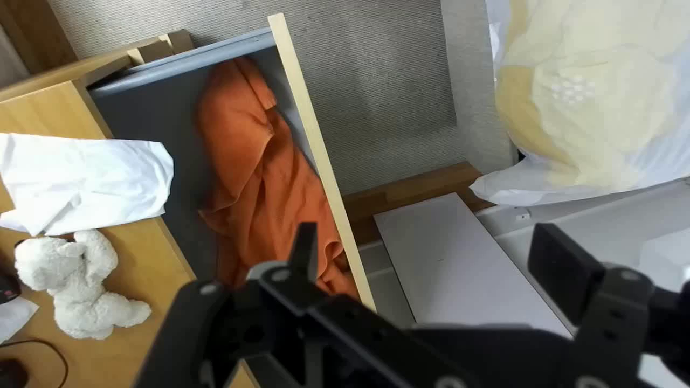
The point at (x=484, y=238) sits 52 inches from the camera.
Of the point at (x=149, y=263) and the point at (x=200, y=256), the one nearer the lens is the point at (x=149, y=263).
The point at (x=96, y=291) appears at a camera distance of 22 inches.
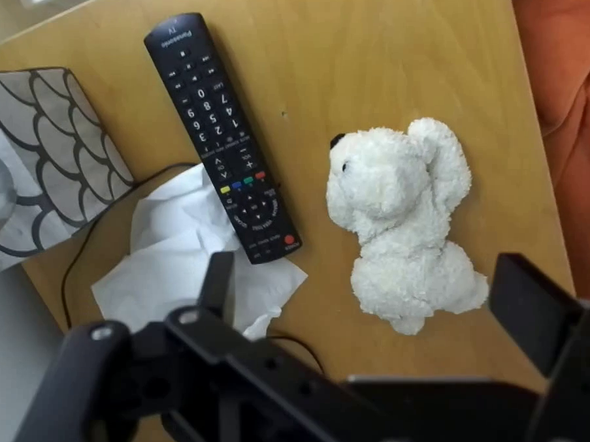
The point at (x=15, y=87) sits 12 inches from the camera.
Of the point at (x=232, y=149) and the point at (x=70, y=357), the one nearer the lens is the point at (x=70, y=357).
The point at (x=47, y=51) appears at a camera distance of 15 inches.
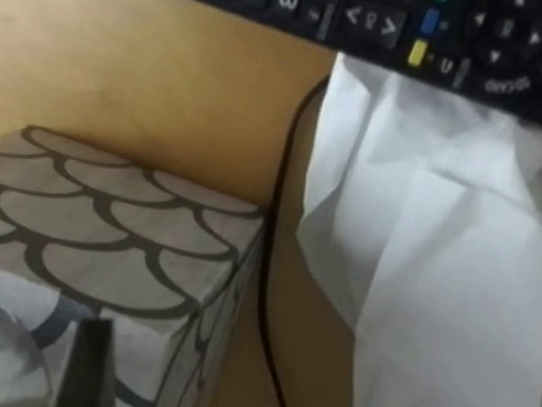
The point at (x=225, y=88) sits 13 inches from the camera.
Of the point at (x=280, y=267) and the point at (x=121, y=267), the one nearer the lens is the point at (x=121, y=267).
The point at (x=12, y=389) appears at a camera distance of 8 inches.
